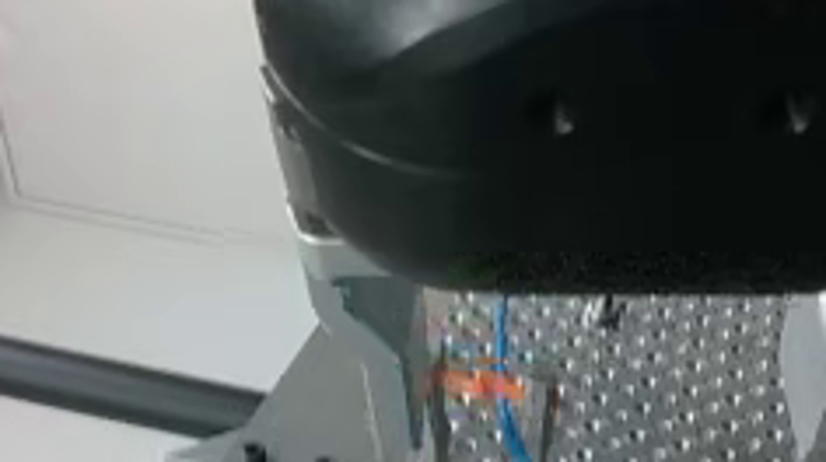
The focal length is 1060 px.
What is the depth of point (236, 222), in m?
1.816
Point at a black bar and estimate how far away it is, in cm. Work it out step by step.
Position in the image: (5, 372)
Opposite edges: (7, 397), (20, 339)
Size in pixels = √((20 − 7)² + (397 − 339)²) = 59 px
Actual size ≈ 2.9 cm
Depth = focal length × actual size / size in pixels = 1060 × 2.9 / 59 = 52.1 cm
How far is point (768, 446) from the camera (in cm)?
47.0
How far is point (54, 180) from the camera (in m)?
1.852
